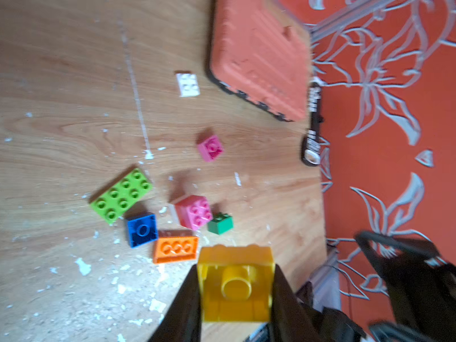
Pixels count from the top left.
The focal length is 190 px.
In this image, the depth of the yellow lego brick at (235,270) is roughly 0.077 metres.
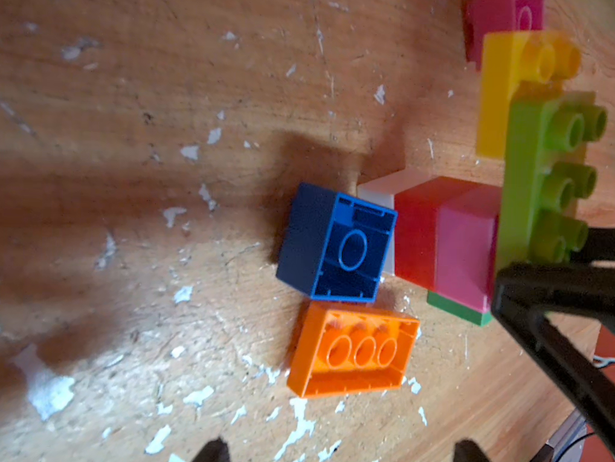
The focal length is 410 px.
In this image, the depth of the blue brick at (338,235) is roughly 0.130 metres.
